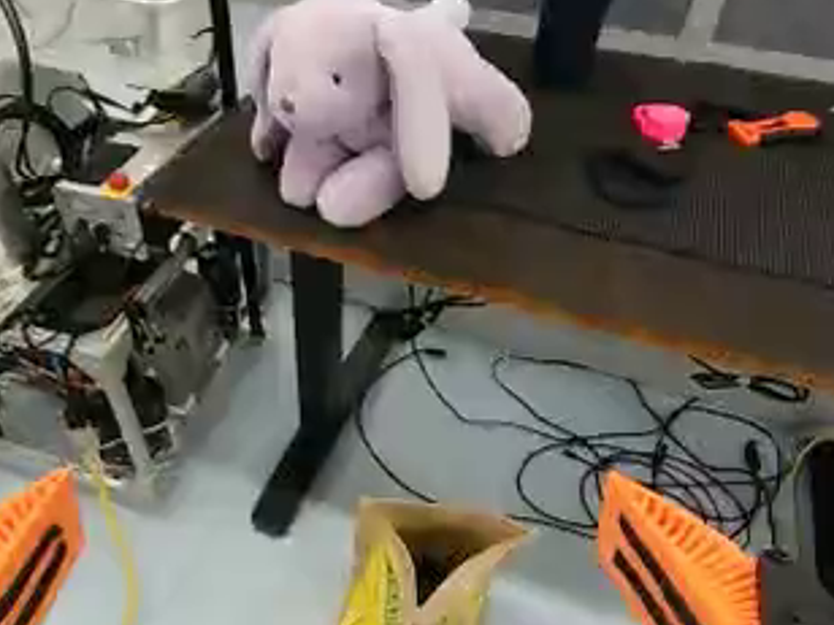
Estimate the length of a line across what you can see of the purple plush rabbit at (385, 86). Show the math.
Physical size ≈ 23.0 cm
Opposite edges: (260, 156), (469, 41)
Size in the image = √((469 - 260)² + (156 - 41)²) = 239 px
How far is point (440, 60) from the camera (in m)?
0.588
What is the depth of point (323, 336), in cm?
98.2
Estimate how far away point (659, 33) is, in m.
0.928
